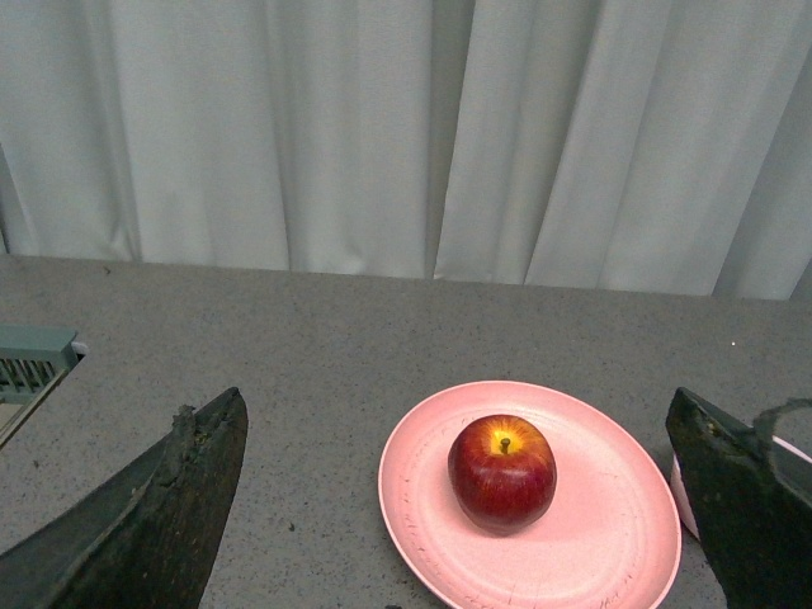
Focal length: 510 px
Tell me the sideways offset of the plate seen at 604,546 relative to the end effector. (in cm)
The lateral offset of the plate seen at 604,546 from the gripper fingertips is 14 cm to the right.

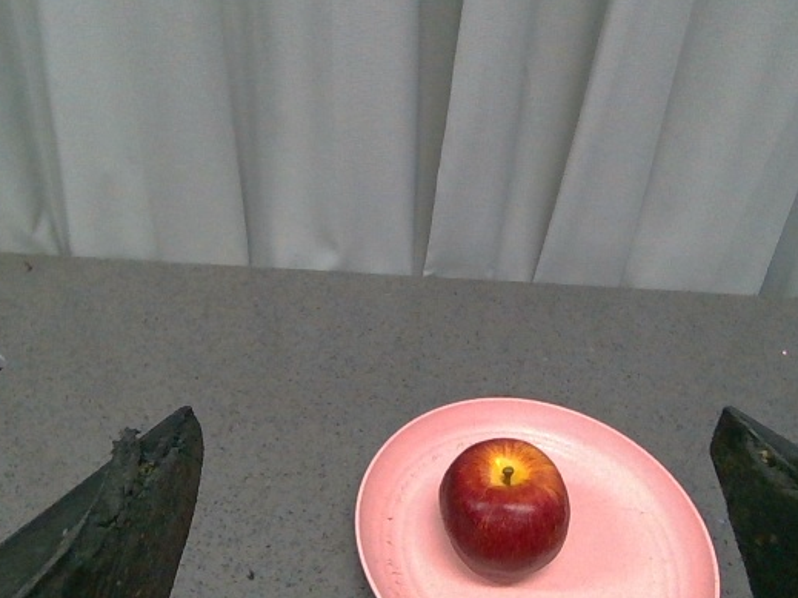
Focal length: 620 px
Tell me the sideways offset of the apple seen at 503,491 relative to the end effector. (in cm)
The lateral offset of the apple seen at 503,491 from the gripper fingertips is 5 cm to the right.

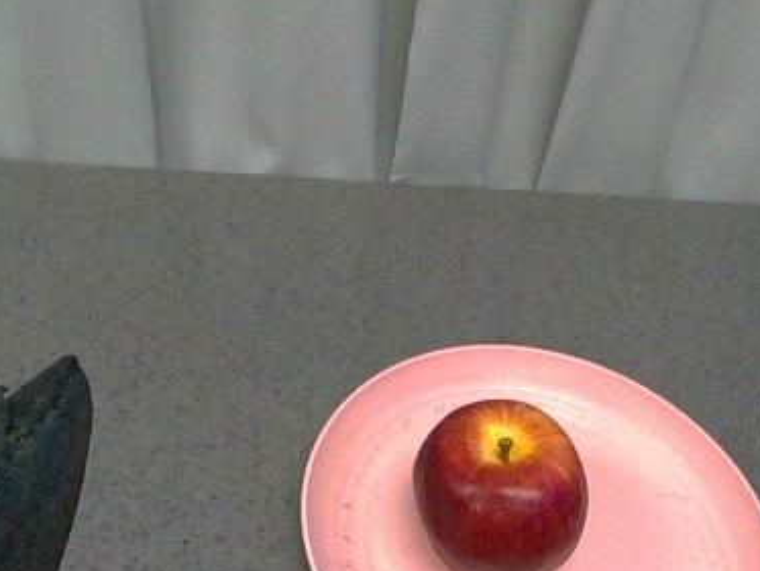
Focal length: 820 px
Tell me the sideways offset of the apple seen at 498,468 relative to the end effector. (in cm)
The lateral offset of the apple seen at 498,468 from the gripper fingertips is 6 cm to the right.

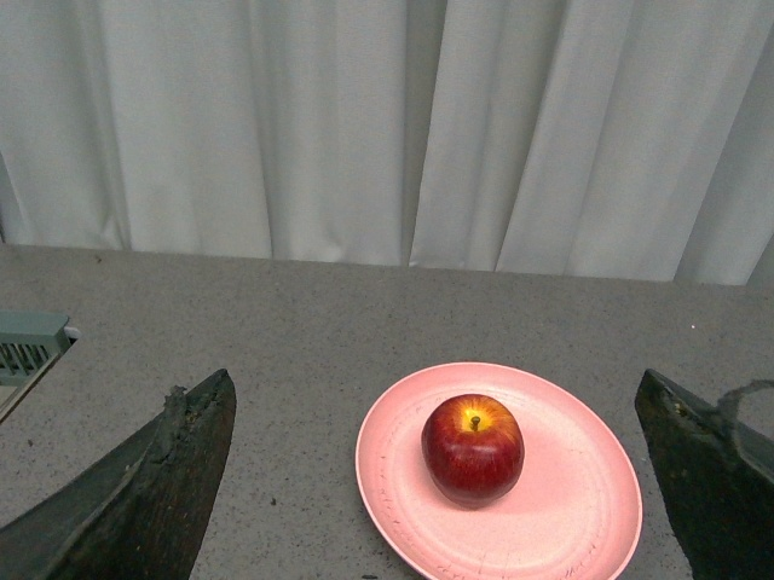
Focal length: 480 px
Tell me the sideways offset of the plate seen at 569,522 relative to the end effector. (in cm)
The lateral offset of the plate seen at 569,522 from the gripper fingertips is 13 cm to the right.

